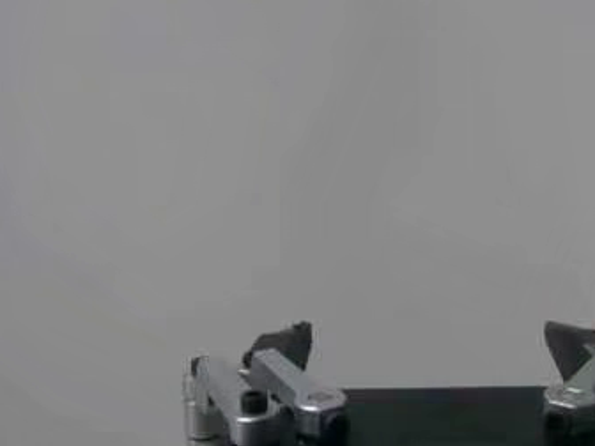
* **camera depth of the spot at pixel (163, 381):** 61.5 cm
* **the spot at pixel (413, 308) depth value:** 57.2 cm
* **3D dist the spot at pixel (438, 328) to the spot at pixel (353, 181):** 16.9 cm
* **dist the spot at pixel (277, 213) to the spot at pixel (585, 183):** 30.8 cm
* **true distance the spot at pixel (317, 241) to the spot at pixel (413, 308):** 11.6 cm
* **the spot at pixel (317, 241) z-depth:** 58.4 cm
